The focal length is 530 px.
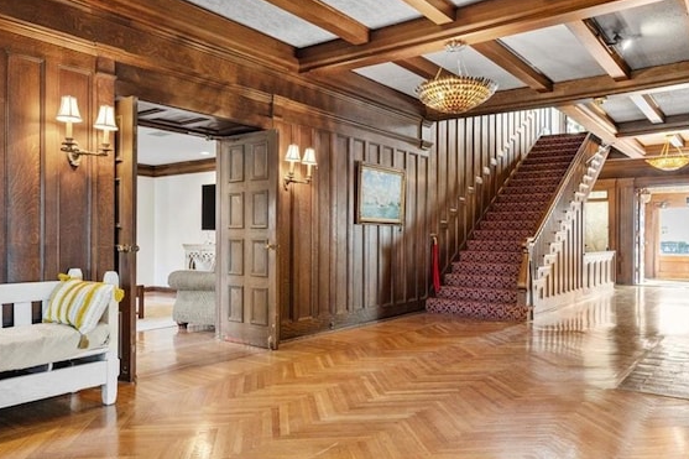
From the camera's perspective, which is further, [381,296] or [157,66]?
[381,296]

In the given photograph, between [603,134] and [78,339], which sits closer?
[78,339]

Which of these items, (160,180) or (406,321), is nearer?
(406,321)

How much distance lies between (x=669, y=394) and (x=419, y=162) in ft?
15.4

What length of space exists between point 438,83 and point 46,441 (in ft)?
13.4

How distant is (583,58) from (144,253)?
31.1 ft

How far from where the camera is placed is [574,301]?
9.23m

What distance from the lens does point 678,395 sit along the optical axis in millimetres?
3800

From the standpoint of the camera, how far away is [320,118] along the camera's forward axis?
6112 mm

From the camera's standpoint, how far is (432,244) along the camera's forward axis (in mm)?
8190

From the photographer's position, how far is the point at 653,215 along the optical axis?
15.9 metres

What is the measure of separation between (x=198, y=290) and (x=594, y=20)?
199 inches

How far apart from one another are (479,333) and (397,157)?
2.62 m

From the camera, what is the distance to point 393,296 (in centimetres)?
735

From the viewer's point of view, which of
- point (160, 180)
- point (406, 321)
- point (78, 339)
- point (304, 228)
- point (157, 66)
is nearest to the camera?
point (78, 339)

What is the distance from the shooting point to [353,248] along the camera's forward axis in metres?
6.60

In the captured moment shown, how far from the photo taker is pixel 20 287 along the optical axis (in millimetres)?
3437

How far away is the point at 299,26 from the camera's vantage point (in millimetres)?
4907

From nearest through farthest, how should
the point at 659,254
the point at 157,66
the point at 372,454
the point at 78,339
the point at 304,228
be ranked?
the point at 372,454 < the point at 78,339 < the point at 157,66 < the point at 304,228 < the point at 659,254

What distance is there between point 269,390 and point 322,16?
10.1ft

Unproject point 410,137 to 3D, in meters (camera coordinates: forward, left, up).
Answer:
(7.55, -0.93, 1.31)

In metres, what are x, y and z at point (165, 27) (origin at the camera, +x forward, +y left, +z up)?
(4.37, 1.49, 1.67)

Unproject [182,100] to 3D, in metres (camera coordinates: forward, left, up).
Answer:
(4.62, 1.42, 1.13)
